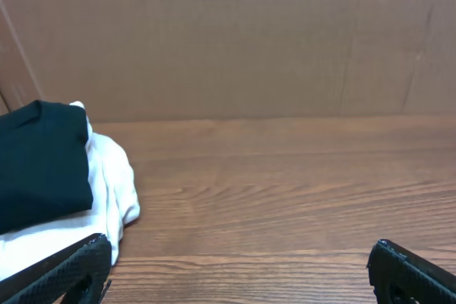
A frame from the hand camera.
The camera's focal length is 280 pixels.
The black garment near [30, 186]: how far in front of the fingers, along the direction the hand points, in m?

roughly 0.137 m

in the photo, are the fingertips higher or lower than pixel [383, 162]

lower

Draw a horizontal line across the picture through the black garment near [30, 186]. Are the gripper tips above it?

no

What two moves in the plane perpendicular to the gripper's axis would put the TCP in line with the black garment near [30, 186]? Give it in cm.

left: 19.2 cm, down: 6.4 cm

